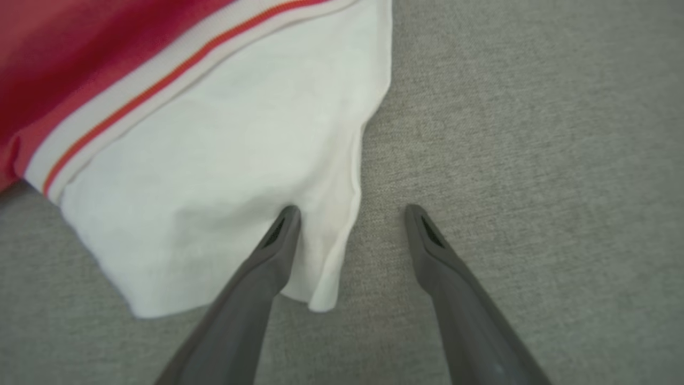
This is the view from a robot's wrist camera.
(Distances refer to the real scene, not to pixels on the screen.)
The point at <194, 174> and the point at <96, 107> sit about 45 millimetres from each other.
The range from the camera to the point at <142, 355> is 90 millimetres.
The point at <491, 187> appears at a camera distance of 99 millimetres.
